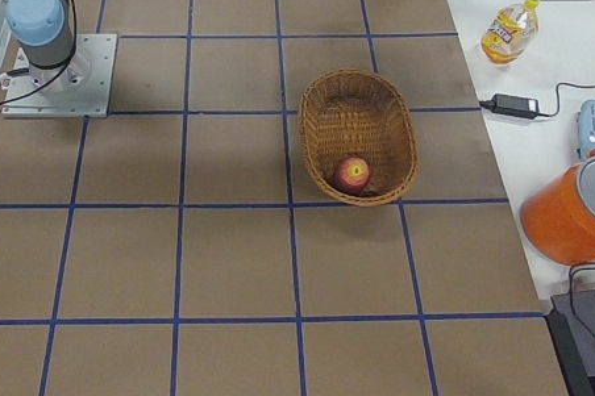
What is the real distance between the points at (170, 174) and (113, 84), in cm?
28.9
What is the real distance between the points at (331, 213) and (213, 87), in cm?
42.4
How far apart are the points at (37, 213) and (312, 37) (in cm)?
80.7
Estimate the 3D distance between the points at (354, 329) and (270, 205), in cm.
29.6
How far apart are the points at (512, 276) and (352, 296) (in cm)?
33.0
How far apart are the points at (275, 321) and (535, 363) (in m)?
0.483
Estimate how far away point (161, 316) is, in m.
0.949
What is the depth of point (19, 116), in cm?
117.4
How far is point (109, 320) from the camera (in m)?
0.948
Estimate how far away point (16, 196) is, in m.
1.073
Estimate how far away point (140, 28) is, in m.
1.312
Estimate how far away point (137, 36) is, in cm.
130.2
